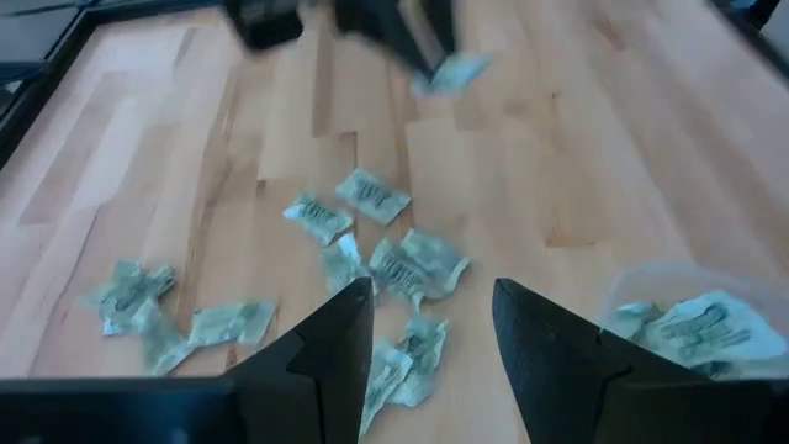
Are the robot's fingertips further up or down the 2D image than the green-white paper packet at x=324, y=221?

Down.

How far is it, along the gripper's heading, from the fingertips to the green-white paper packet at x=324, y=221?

18.8 cm.

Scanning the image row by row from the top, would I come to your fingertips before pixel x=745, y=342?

Yes.

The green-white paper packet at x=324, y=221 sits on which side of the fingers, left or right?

Left.

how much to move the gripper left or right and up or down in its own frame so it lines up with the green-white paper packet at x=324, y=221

Left: 6.6 cm, down: 4.5 cm.

